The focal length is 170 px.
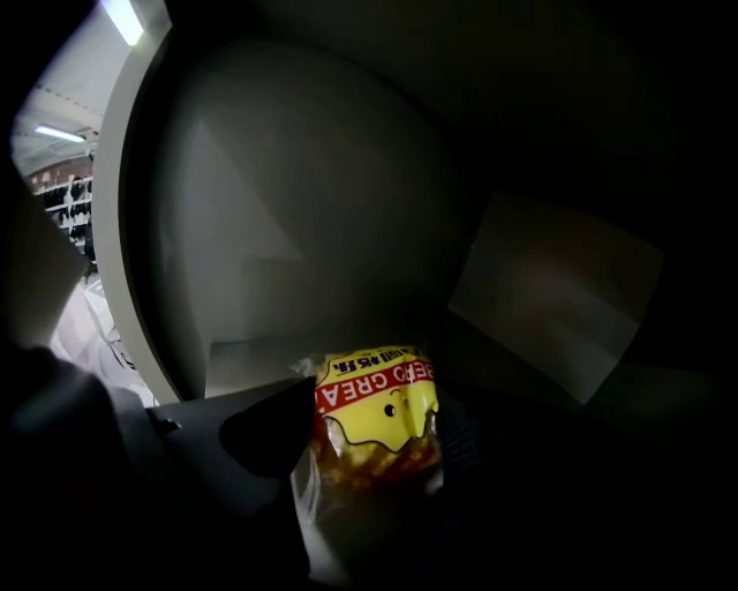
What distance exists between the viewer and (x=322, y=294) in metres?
0.15

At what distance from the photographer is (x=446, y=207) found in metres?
0.19

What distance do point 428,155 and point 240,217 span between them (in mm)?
173

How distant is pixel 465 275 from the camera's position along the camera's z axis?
28.0 centimetres

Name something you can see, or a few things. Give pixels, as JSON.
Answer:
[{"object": "snack packet", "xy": [376, 399]}]

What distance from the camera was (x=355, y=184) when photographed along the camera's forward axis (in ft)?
0.40

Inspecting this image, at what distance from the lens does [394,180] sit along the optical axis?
0.14 metres

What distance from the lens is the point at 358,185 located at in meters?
0.12

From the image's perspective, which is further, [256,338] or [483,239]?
[483,239]

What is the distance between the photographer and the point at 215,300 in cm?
10.2

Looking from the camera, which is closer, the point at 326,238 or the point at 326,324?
the point at 326,238

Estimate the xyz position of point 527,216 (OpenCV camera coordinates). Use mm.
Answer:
(227, -117, 193)

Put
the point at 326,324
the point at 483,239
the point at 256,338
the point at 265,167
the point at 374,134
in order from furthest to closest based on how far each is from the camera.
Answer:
the point at 483,239 > the point at 326,324 > the point at 256,338 > the point at 374,134 > the point at 265,167

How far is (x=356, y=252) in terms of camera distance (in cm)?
15.2

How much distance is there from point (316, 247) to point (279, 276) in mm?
36

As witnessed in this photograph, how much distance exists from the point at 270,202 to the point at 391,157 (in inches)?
4.08

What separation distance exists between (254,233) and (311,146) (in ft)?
0.23

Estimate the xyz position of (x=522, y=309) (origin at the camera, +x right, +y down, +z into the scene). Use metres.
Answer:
(0.225, 0.021, 0.214)
